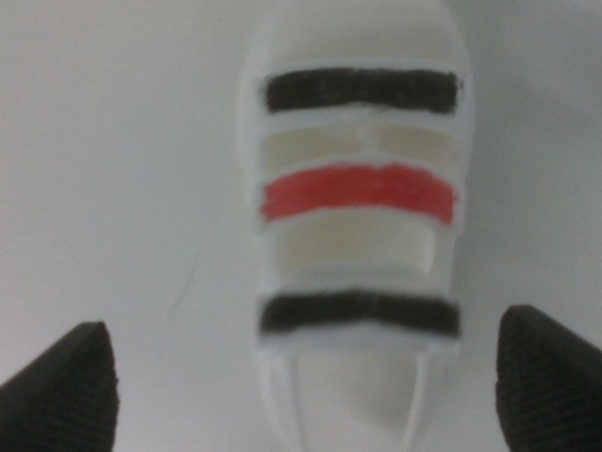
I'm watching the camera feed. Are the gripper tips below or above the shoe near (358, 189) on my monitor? below
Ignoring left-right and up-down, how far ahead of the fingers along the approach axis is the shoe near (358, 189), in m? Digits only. 0.008
